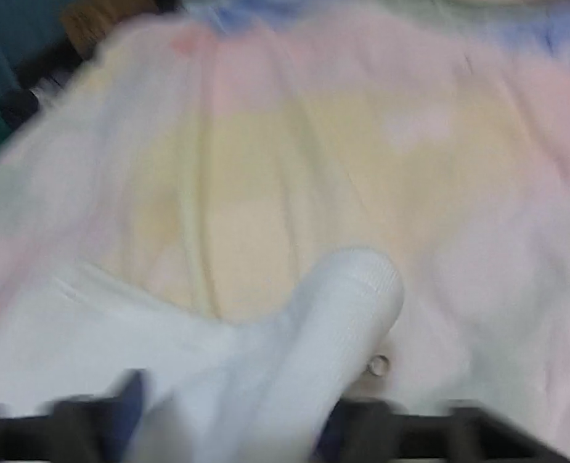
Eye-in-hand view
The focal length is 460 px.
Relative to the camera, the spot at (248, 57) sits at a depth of 0.497 m.
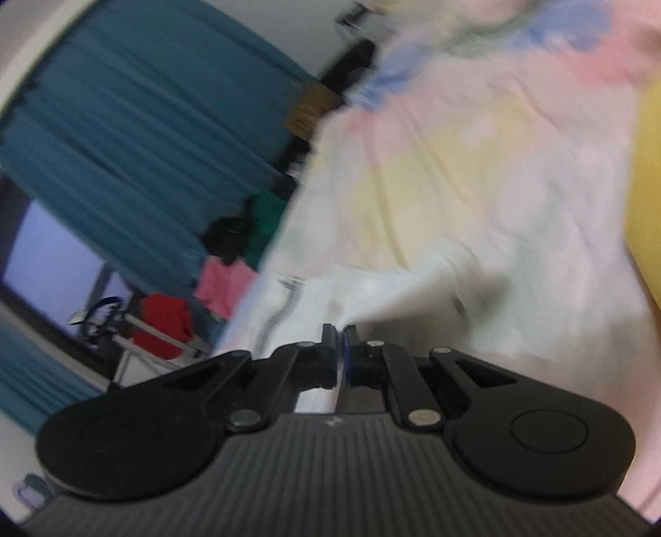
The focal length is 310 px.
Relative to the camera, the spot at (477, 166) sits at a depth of 0.340 m.
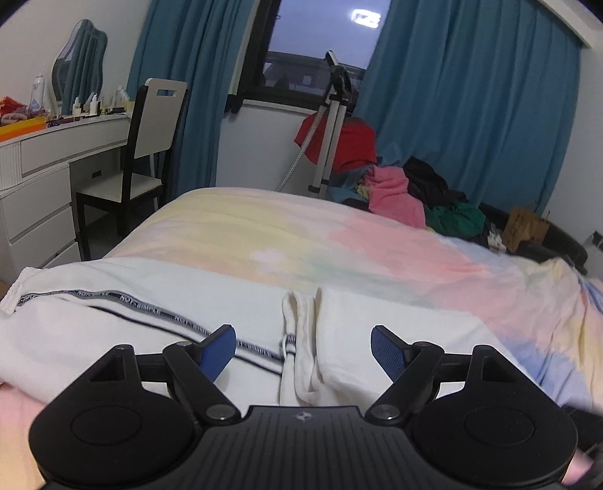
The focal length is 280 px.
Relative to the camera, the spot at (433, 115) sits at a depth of 1.472 m.
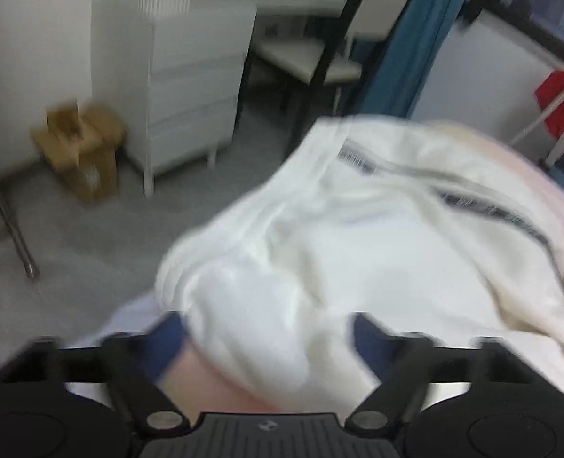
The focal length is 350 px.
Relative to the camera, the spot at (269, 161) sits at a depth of 1.455 m.
